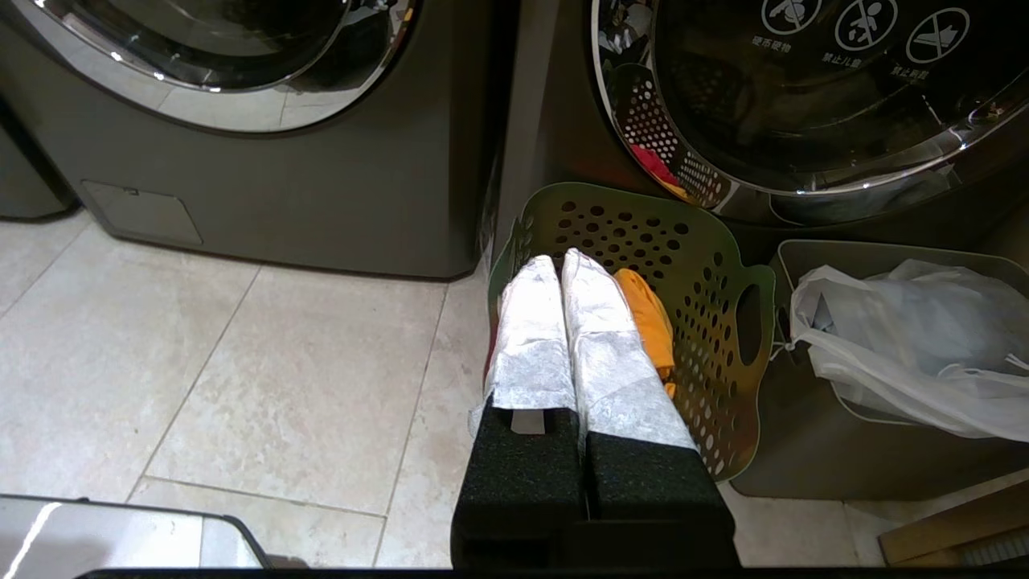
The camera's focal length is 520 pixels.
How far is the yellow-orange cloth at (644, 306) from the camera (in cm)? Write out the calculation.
Real size ≈ 15.9 cm
Opposite edges: (629, 270), (672, 370)
Apparent size = √((672 − 629)² + (370 − 270)²) = 109 px
Distance from the camera = focal length × real size ÷ apparent size = 520 × 15.9 ÷ 109 = 75.9 cm
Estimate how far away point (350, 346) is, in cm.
85.0
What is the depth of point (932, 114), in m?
0.575
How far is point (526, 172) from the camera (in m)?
0.706
